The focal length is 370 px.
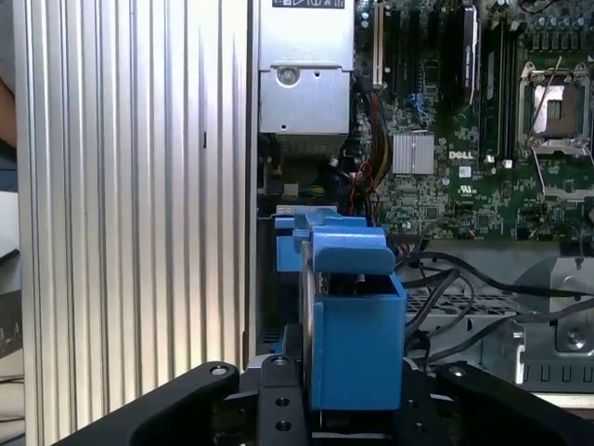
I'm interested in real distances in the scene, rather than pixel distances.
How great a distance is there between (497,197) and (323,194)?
0.678 feet

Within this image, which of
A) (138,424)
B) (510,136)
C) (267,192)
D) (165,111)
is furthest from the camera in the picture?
(165,111)

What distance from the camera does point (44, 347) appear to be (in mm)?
423

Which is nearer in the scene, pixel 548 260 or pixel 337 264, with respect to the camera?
pixel 337 264

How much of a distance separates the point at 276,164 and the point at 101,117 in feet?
0.835

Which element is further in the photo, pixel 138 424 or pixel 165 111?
pixel 165 111

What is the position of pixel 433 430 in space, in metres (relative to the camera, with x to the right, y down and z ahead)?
(0.030, 0.045, 0.081)

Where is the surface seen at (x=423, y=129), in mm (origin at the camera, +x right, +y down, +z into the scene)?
(138, -107, 398)

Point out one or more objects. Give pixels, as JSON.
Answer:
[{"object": "black cables", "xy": [445, 279]}]

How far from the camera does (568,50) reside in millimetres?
395

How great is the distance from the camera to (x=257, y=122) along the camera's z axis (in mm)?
255

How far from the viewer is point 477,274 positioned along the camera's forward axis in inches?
15.95

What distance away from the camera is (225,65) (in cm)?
41.7

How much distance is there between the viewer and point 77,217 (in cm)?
42.0

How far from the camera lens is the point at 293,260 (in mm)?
265

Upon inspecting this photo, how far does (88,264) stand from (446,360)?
0.394 meters

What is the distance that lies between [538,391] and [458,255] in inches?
6.00

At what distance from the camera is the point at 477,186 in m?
0.405
